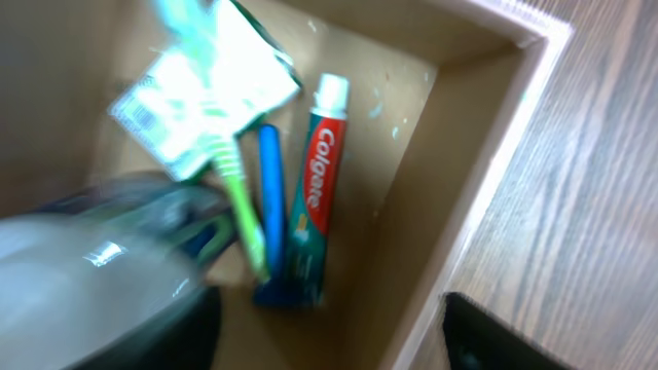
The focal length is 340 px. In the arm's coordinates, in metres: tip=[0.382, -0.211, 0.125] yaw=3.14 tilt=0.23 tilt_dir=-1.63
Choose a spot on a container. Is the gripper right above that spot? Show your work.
Container: at (407, 199)
Where the gripper would land: (326, 200)
Gap right in the picture ≈ 0.045 m
Gap up in the picture ≈ 0.006 m
Picture right, in the arm's axes = (cos(yaw), sin(yaw)) = (cos(3.14), sin(3.14)) = (-1.000, 0.002)
Picture up, in the arm's axes = (-sin(yaw), cos(yaw)) = (-0.002, -1.000)
Move = gap right · picture right + gap up · picture up = 0.045 · (-1.000, 0.002) + 0.006 · (-0.002, -1.000) = (-0.045, -0.006) m
New position = tip + move = (0.382, -0.211) + (-0.045, -0.006) = (0.337, -0.217) m
Distance to move = √((-0.045)² + (-0.006)²) = 0.045 m
Lined up (within 0.02 m)? 0.045 ≥ 0.02, so no
